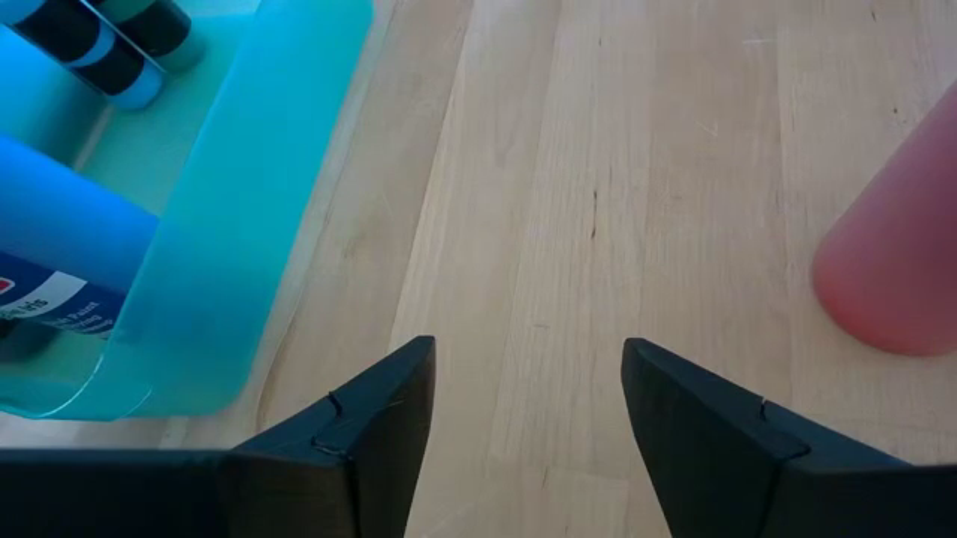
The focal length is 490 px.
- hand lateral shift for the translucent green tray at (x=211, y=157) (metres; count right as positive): -0.105
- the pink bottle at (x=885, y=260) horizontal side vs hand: right
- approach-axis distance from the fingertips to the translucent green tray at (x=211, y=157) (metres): 0.074
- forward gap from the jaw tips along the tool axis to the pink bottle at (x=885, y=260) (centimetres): 2.1
